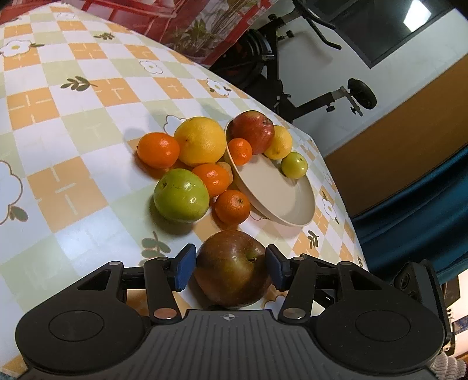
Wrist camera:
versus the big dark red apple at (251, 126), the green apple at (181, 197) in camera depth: closer
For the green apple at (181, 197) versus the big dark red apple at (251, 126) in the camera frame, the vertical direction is down.
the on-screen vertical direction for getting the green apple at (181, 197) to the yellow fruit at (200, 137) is up
